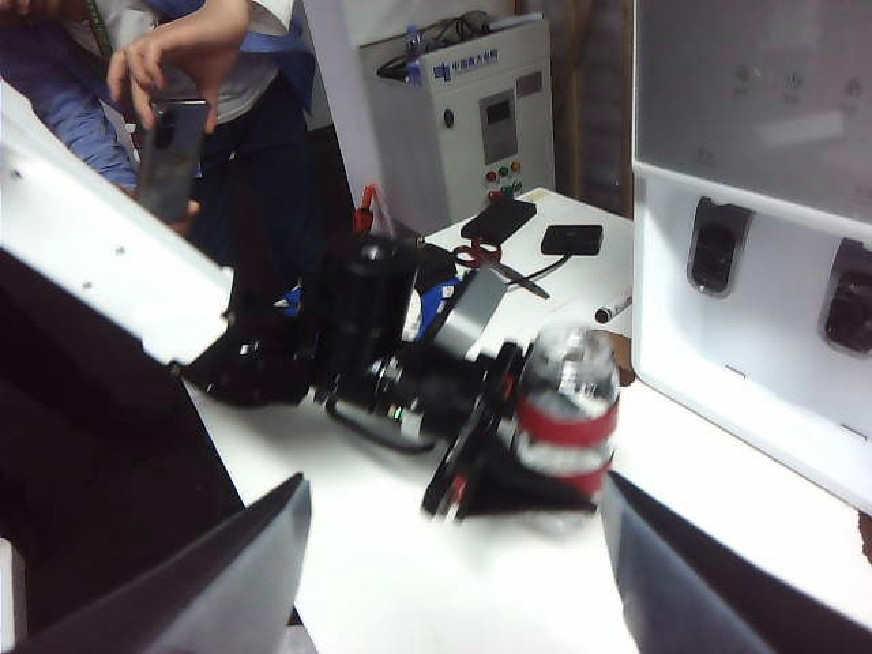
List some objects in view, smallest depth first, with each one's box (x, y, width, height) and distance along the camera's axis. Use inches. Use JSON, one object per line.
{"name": "white plastic case", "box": [634, 0, 238, 512], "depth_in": 14.5}
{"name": "black marker", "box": [595, 289, 37, 34], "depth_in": 26.7}
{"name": "scissors", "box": [452, 237, 98, 63], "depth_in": 33.1}

